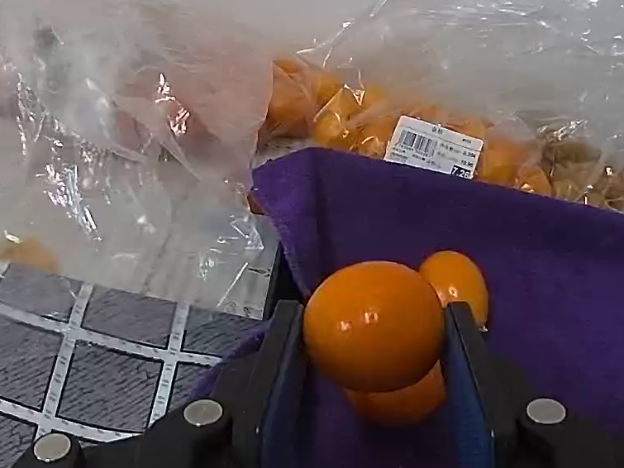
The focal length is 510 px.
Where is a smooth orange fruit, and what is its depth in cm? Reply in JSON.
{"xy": [373, 322], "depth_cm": 10.1}
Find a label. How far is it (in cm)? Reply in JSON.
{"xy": [419, 144], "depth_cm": 32.3}
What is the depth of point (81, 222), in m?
0.203
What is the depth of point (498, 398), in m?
0.081
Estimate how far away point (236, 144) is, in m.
0.249
